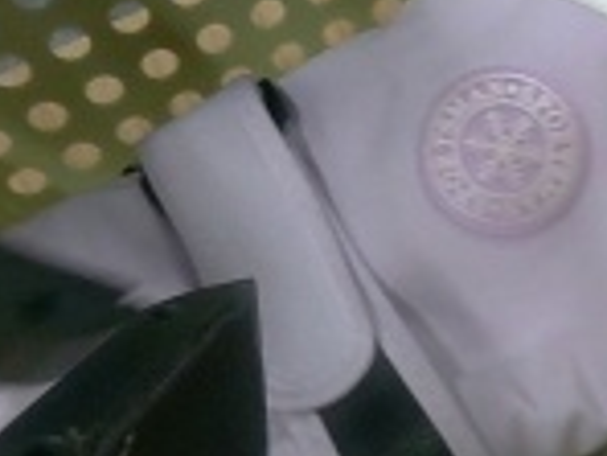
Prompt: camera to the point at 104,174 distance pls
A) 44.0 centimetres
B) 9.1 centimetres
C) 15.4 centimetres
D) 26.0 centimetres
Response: D)

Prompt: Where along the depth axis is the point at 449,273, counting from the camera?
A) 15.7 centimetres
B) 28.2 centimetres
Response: A)

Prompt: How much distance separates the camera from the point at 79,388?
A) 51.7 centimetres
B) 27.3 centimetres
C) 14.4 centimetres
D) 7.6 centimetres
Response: D)

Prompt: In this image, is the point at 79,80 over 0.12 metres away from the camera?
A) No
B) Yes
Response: B)

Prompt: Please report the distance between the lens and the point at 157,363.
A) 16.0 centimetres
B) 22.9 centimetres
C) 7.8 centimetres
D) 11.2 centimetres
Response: C)

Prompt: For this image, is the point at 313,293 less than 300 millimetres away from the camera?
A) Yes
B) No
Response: A)

